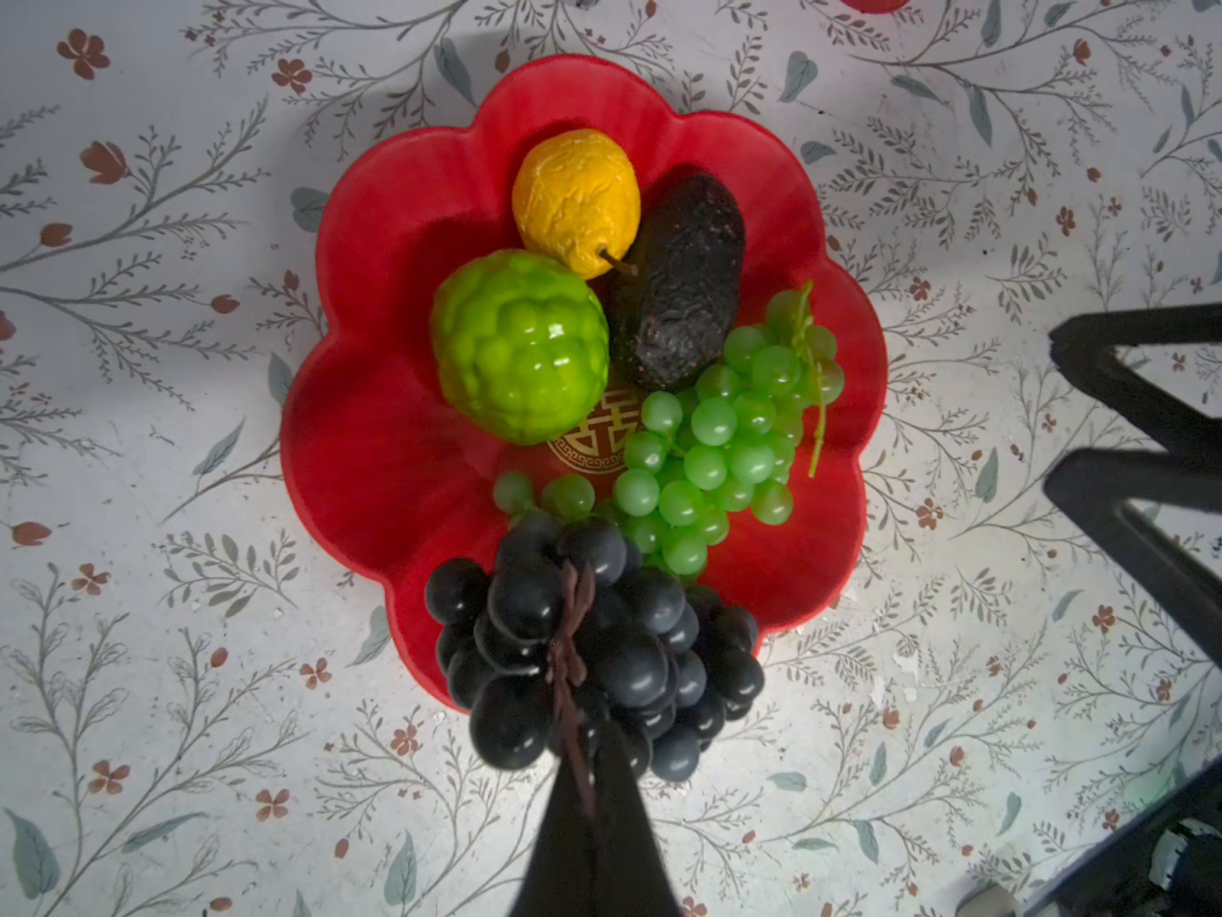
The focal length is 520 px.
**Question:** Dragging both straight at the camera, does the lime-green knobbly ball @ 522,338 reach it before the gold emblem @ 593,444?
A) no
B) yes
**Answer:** B

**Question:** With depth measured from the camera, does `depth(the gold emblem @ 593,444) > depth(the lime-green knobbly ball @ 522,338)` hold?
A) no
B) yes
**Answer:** B

